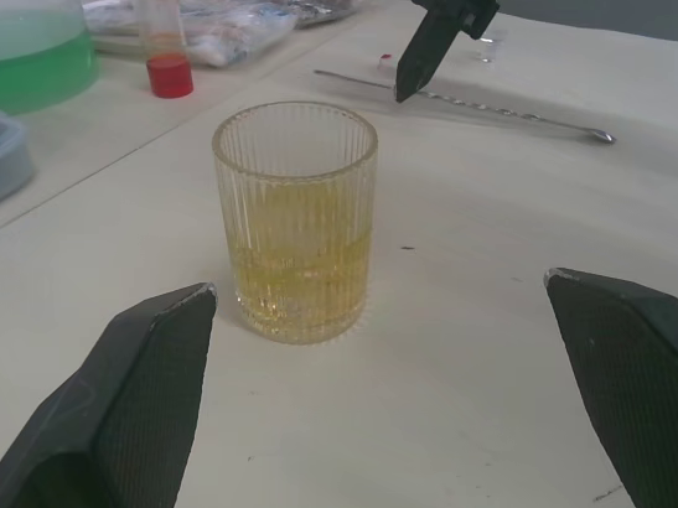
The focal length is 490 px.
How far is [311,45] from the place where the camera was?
0.547m

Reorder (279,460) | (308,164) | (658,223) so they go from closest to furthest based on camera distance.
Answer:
(279,460), (308,164), (658,223)

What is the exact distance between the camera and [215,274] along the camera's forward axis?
26.6cm

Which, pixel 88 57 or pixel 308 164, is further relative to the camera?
pixel 88 57

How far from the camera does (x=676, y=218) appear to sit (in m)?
0.304

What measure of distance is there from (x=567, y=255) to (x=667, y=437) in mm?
228

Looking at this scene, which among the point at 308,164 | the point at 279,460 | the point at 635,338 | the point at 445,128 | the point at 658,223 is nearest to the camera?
the point at 635,338

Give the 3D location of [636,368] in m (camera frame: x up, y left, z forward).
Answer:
(-0.017, -0.044, 0.072)

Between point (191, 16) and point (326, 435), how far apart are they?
0.454 m

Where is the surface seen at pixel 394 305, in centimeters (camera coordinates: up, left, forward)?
(-2.6, -2.8, 24.9)

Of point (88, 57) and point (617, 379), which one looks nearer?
point (617, 379)

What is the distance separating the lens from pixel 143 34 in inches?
16.27

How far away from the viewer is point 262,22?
1.594ft

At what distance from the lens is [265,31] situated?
1.601ft

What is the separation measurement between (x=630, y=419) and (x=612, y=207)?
0.916 feet

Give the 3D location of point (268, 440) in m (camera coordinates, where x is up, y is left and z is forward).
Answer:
(-0.073, 0.028, 0.192)

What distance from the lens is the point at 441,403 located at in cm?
20.4

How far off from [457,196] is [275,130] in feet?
0.476

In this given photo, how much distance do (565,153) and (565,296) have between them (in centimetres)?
31.4

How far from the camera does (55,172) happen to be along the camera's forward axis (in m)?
0.343

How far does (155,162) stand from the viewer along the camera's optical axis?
14.02 inches

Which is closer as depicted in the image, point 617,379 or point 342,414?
point 617,379

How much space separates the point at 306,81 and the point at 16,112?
0.834 ft
